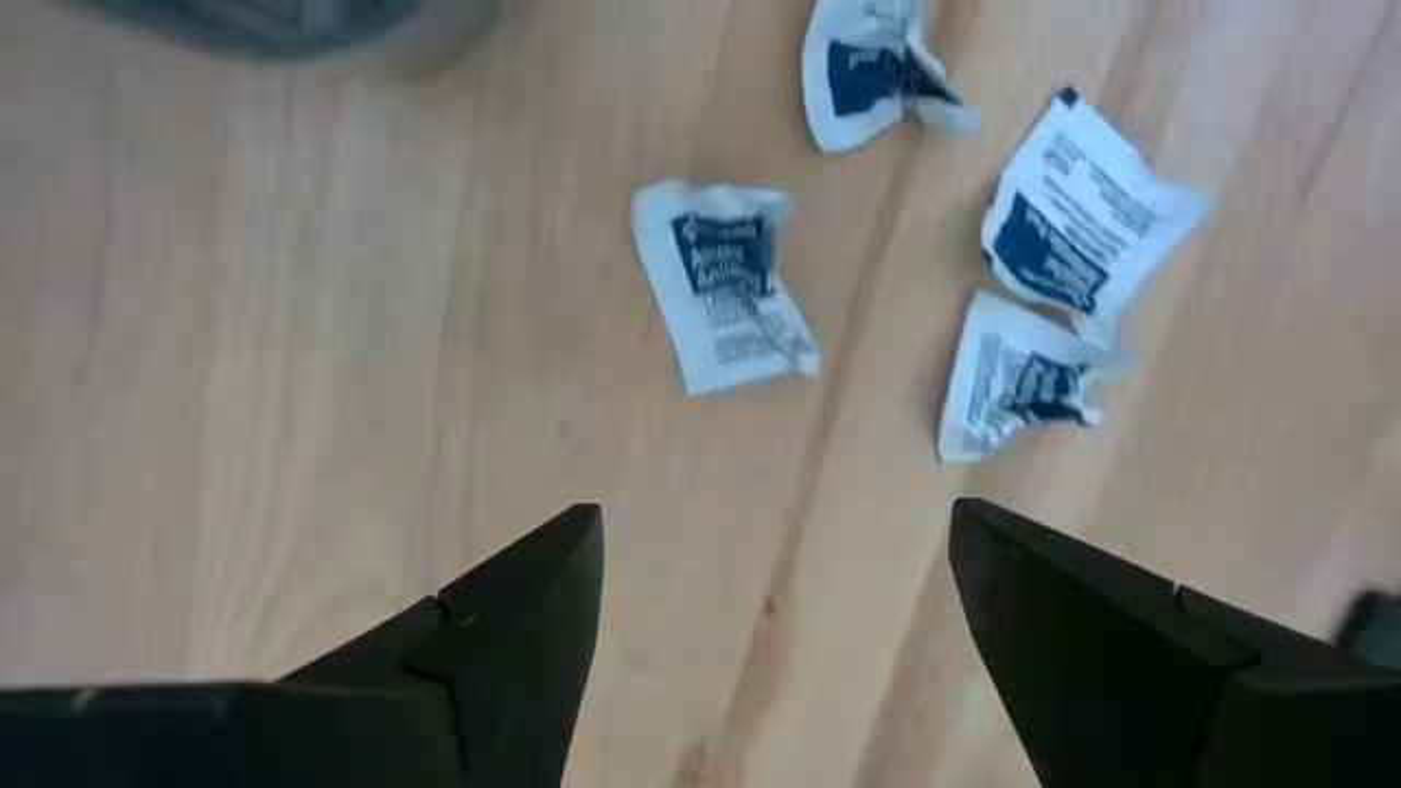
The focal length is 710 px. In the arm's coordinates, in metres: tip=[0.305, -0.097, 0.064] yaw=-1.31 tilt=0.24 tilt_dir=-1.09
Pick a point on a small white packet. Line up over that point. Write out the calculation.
Small white packet: pixel (703, 226)
Where the gripper would land: (687, 403)
Gap right in the image ~ 0.005 m
Gap up in the image ~ 0.041 m
Image right, in the arm's axes = (cos(yaw), sin(yaw)) = (cos(-1.31), sin(-1.31)) = (0.258, -0.966)
Image up, in the arm's axes = (-sin(yaw), cos(yaw)) = (0.966, 0.258)
Move = gap right * image right + gap up * image up = 0.005 * (0.258, -0.966) + 0.041 * (0.966, 0.258) = (0.041, 0.006) m
Target = tip + move = (0.305, -0.097) + (0.041, 0.006) = (0.346, -0.091) m
Length of the move = sqrt(0.041**2 + 0.006**2) = 0.041 m
Already lined up (within 0.02 m)? 0.041 >= 0.02, so no
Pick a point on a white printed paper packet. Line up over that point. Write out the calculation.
White printed paper packet: pixel (1029, 371)
Where the gripper would land: (687, 403)
Gap right in the image ~ 0.090 m
Gap up in the image ~ 0.004 m
Image right, in the arm's axes = (cos(yaw), sin(yaw)) = (cos(-1.31), sin(-1.31)) = (0.258, -0.966)
Image up, in the arm's axes = (-sin(yaw), cos(yaw)) = (0.966, 0.258)
Move = gap right * image right + gap up * image up = 0.090 * (0.258, -0.966) + 0.004 * (0.966, 0.258) = (0.027, -0.086) m
Target = tip + move = (0.305, -0.097) + (0.027, -0.086) = (0.332, -0.183) m
Length of the move = sqrt(0.027**2 + (-0.086)**2) = 0.090 m
Already lined up (within 0.02 m)? 0.090 >= 0.02, so no
